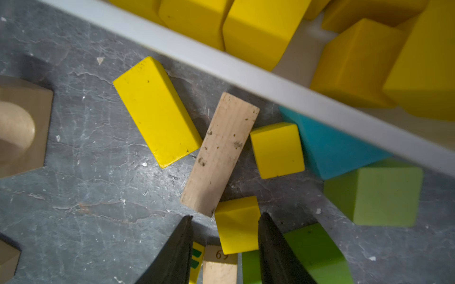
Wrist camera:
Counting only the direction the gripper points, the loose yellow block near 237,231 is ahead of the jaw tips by 7 mm.
